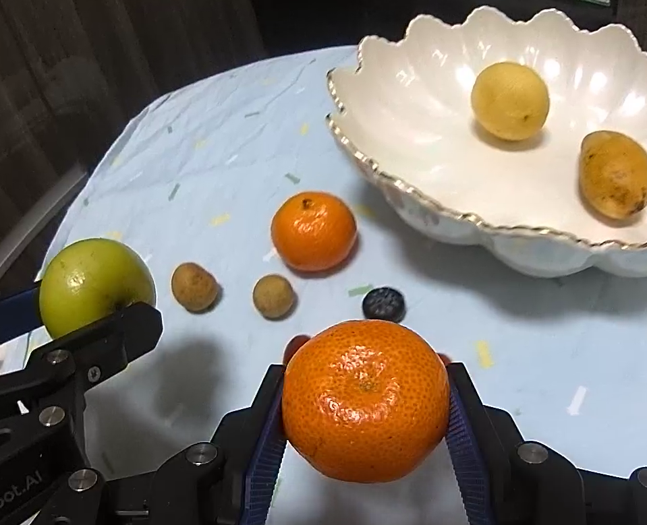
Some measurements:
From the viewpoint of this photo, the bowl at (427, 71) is thirty centimetres away.
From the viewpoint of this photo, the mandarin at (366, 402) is nine centimetres away.
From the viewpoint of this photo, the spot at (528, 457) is seven centimetres away.
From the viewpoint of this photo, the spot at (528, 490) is six centimetres away.
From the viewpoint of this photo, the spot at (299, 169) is thirty centimetres away.
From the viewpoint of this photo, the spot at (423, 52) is thirty centimetres away.
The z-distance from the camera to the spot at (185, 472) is seven centimetres.
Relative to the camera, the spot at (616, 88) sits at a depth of twenty-five centimetres.
